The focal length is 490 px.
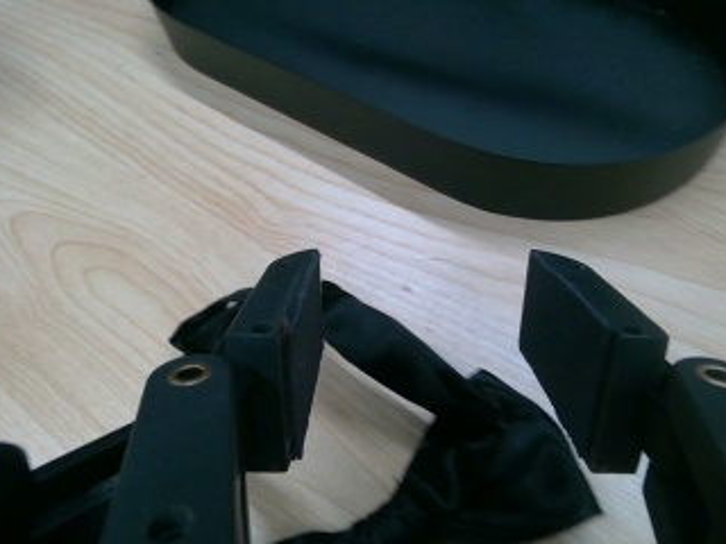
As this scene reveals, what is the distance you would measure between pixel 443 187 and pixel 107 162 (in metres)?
0.149

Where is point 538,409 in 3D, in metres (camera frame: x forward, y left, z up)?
(0.130, -0.047, -0.037)

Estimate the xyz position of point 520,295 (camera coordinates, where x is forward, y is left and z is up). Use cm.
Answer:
(16.3, -5.3, -0.8)

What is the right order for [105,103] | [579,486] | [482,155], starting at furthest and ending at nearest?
1. [105,103]
2. [482,155]
3. [579,486]

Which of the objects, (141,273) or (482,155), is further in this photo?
(141,273)

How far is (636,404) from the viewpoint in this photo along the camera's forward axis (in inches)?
2.90

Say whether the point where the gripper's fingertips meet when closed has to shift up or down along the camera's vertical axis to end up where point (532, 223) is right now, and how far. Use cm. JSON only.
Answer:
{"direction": "up", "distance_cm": 2.4}

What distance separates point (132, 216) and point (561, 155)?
0.173 meters

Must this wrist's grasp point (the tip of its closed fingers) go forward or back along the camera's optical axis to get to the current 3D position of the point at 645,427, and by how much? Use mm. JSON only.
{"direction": "back", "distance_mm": 38}

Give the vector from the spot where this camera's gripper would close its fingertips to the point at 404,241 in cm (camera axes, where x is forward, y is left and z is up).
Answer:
(6.9, -0.2, 1.8)

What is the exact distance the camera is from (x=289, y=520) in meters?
0.136

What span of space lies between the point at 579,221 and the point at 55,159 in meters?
0.226

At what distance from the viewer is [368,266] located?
0.581 feet

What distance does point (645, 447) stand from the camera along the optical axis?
0.242 feet

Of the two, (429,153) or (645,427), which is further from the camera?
(429,153)

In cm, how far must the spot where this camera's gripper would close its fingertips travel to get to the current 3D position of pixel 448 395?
3.3

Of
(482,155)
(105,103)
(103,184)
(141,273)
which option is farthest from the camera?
(105,103)

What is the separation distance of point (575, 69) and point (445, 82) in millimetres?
58

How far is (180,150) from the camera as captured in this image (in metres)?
0.220

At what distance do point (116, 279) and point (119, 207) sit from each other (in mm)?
36

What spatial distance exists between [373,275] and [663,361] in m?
0.112

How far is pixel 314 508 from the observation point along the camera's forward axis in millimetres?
137

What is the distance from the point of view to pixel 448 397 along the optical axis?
0.425ft

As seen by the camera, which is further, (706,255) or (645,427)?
(706,255)

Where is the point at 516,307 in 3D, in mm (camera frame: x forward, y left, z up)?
(162, -51, -12)

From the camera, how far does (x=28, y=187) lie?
0.721 ft

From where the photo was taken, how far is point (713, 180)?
178 mm
